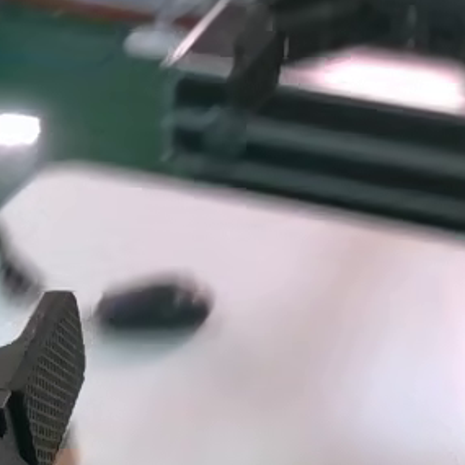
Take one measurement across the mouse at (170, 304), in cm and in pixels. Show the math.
Real size ~ 10.5 cm
Endpoints: (98, 304), (211, 304)
Apparent size = 211 - 98 = 113 px
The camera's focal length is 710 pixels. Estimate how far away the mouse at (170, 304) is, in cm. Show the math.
Depth = focal length * real size / apparent size = 710 * 10.5 / 113 = 66.0 cm
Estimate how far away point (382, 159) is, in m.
1.953
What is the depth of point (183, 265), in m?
0.744
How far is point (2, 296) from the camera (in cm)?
68.3
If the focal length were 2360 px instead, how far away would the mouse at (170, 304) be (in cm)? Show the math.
Depth = focal length * real size / apparent size = 2360 * 10.5 / 113 = 219.3 cm
